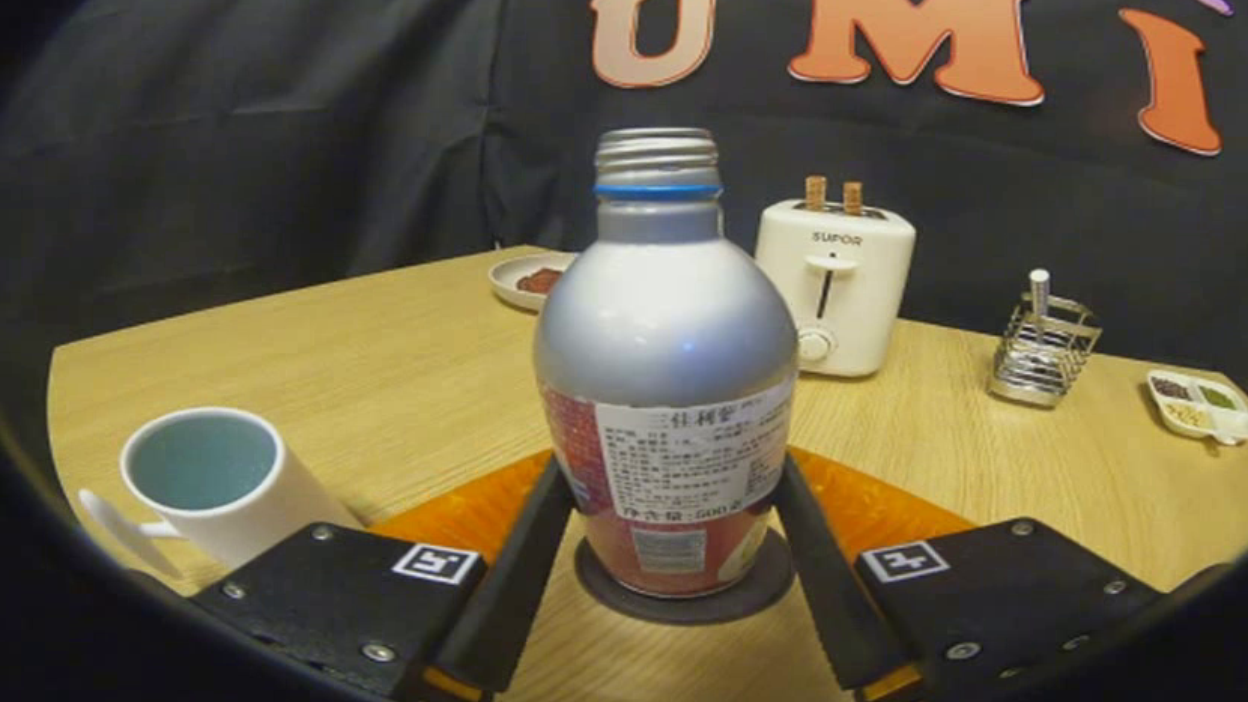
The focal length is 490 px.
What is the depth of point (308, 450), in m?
0.229
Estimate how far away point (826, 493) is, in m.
0.115
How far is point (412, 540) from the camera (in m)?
0.088
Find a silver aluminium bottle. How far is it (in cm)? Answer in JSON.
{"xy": [663, 360], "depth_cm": 9.6}
